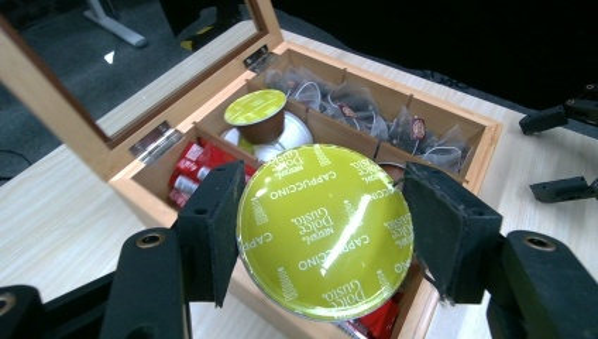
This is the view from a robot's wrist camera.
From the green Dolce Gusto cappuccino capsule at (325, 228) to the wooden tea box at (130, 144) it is 20.4cm.
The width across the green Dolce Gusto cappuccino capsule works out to 4.9cm.
